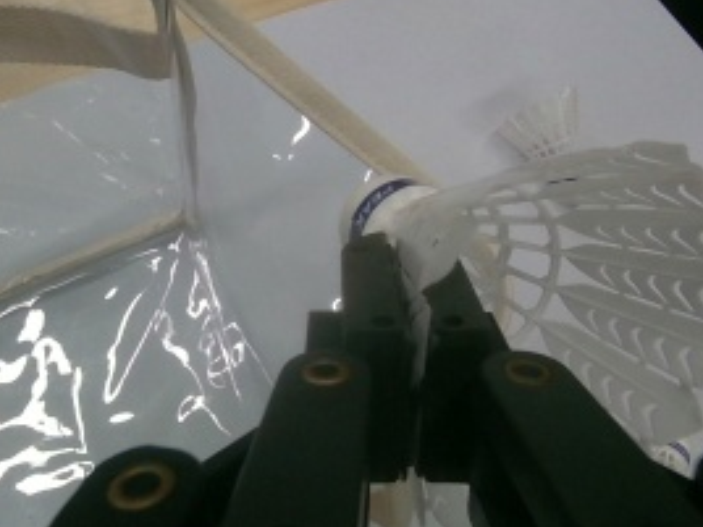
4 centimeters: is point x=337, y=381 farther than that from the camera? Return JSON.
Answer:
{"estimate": true}
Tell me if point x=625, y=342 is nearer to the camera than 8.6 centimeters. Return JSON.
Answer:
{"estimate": false}
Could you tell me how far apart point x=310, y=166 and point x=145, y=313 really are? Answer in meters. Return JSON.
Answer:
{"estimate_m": 0.144}
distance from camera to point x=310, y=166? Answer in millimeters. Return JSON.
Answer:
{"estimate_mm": 384}
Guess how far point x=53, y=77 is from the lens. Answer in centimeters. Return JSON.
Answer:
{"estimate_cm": 35.6}
